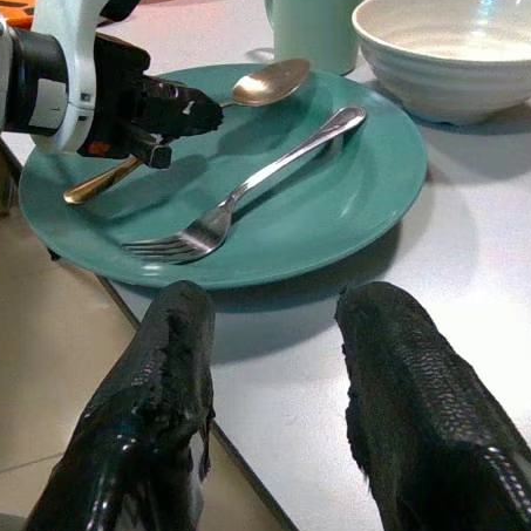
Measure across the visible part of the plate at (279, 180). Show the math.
Actual size ≈ 20.6 cm
Endpoints: (47, 245), (422, 141)
Size in the image = √((422 − 47)² + (245 − 141)²) = 389 px
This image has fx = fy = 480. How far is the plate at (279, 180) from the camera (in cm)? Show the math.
Depth = focal length × actual size / size in the image = 480 × 20.6 / 389 = 25.4 cm
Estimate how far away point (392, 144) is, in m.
0.278
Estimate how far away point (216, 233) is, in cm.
25.3
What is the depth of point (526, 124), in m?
0.330
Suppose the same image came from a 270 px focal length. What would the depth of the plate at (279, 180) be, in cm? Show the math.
Depth = focal length × actual size / size in the image = 270 × 20.6 / 389 = 14.3 cm
